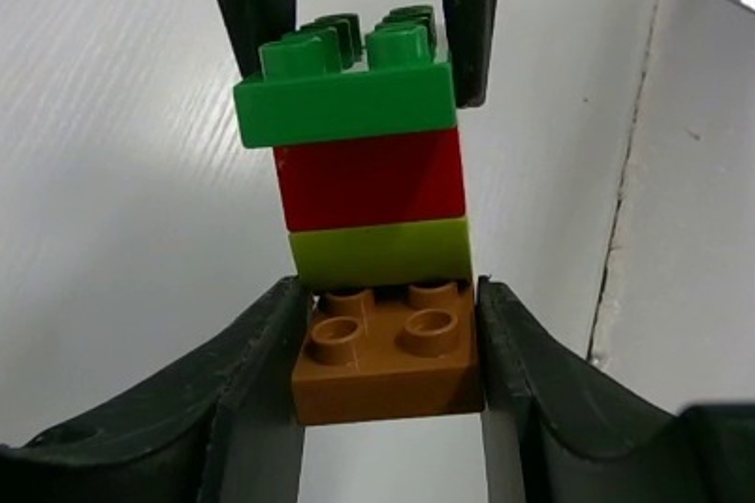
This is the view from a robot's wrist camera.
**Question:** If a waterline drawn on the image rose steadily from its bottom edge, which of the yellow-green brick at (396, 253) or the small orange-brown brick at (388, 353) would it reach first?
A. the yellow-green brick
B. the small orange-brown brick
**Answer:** B.

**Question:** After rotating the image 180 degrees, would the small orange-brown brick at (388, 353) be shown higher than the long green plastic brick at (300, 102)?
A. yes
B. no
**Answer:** A.

